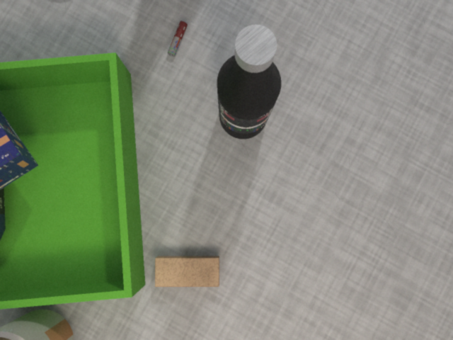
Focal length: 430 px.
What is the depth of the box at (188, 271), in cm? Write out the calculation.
Actual size ~ 7.4 cm
Endpoints: (155, 271), (219, 271)
Size in pixels = 219 - 155 = 64 px
Distance from the camera = focal length * actual size / size in pixels = 430 * 7.4 / 64 = 49.7 cm
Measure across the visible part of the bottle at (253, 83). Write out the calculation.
Actual size ~ 5.8 cm
Endpoints: (220, 69), (278, 94)
Size in pixels = sqrt((278 - 220)**2 + (94 - 69)**2) = 63 px
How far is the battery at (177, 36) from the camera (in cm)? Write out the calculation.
Actual size ~ 4.6 cm
Endpoints: (170, 55), (184, 22)
Size in pixels = sqrt((184 - 170)**2 + (55 - 22)**2) = 36 px
Distance from the camera = focal length * actual size / size in pixels = 430 * 4.6 / 36 = 54.9 cm
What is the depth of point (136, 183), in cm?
52.3
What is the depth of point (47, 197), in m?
0.528
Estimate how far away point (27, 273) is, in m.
0.519
